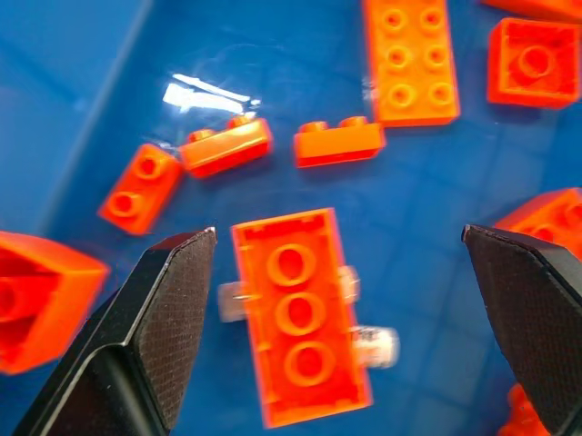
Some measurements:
whats closer to the camera point 428,248 or the big orange brick at 301,313 the big orange brick at 301,313
what is distance of the batteries at 373,342 to the camera
Round it. 12 cm
Quick sanity check: point 400,203 more than 30 cm out from the camera? Answer yes or no. no
Point 449,258 or point 177,258: which one is farther away from the camera? point 449,258
Depth check: which is nearer the camera, point 358,44 or point 506,343? point 506,343
